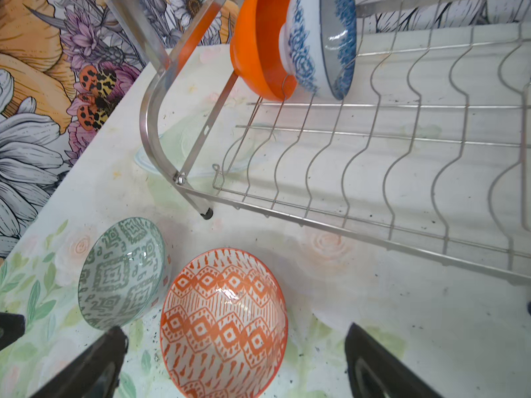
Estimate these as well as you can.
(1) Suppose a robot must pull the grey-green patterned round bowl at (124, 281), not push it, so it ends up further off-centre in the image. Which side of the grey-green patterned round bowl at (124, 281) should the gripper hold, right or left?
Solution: left
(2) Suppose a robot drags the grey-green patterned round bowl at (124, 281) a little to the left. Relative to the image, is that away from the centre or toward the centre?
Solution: away from the centre
